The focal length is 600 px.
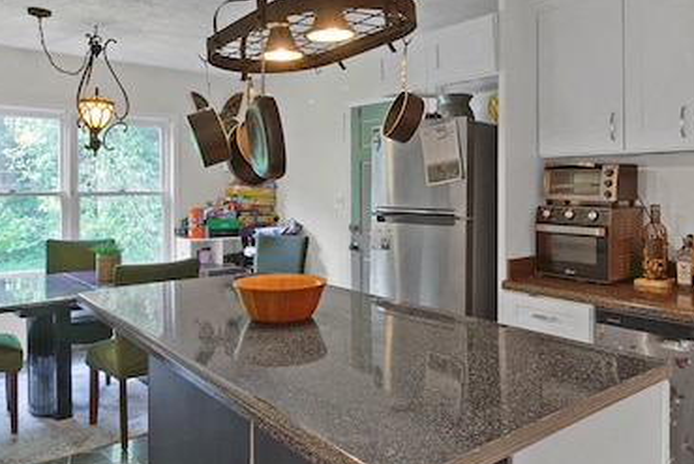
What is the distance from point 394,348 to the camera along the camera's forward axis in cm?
152

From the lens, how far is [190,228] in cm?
520

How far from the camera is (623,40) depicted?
273 cm

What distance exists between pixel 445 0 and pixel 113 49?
2.64 m

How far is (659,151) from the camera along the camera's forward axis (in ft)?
8.71

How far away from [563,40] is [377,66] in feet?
5.64

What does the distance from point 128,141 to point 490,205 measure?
3316 millimetres

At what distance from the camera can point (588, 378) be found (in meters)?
1.27

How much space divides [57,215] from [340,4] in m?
4.13

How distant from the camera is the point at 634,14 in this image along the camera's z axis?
2.68 m

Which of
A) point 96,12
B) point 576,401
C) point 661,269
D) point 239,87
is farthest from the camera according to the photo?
point 239,87

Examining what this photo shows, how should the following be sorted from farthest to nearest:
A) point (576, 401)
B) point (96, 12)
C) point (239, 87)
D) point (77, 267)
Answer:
point (239, 87) > point (77, 267) > point (96, 12) > point (576, 401)

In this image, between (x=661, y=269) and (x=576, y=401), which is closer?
(x=576, y=401)

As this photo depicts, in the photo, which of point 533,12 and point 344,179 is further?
point 344,179

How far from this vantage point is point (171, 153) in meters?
5.25

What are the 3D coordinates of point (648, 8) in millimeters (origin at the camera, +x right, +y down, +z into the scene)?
(1345, -1000, 2634)

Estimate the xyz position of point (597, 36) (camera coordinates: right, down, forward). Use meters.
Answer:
(1.19, -0.93, 2.81)

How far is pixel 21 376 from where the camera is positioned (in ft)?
14.4

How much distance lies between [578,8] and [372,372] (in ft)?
7.66

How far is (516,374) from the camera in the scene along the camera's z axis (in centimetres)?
130

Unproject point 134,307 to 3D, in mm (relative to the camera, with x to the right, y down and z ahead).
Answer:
(-719, 249, 2053)

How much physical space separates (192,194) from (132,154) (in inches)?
24.1

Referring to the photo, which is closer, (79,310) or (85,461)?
(85,461)
